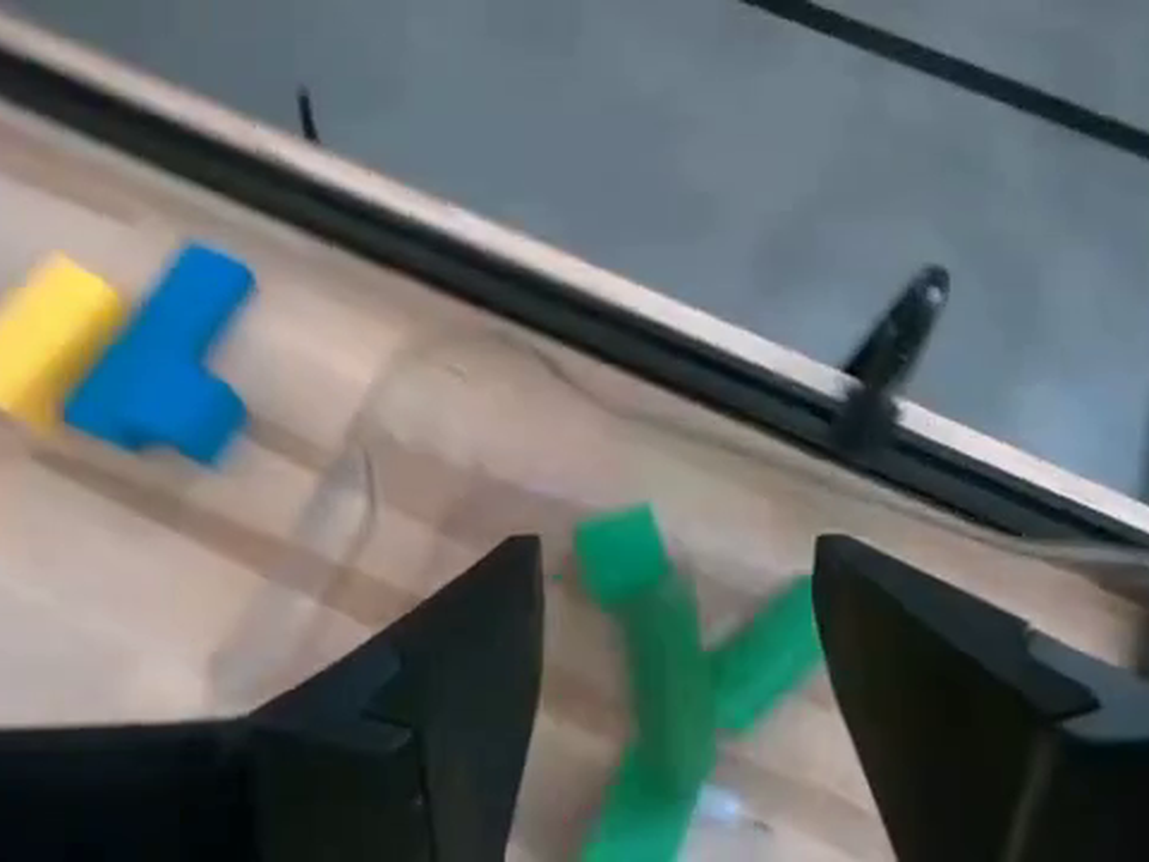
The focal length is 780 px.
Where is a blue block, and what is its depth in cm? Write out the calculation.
Pixel: (152, 398)
Opposite edges: (129, 448), (252, 286)
Size in pixels = sqrt((252 - 129)^2 + (448 - 286)^2) = 203 px
Physical size: about 8.4 cm
Distance from the camera = focal length * physical size / size in pixels = 780 * 8.4 / 203 = 32.3 cm
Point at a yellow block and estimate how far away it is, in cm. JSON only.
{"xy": [29, 355], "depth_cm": 29.6}
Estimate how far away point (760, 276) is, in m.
1.402
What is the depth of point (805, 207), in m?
1.471
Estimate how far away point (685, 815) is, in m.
0.274
